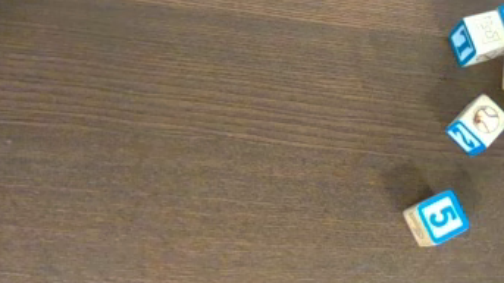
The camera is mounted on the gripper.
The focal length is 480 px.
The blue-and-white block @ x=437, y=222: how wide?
3.8 cm.
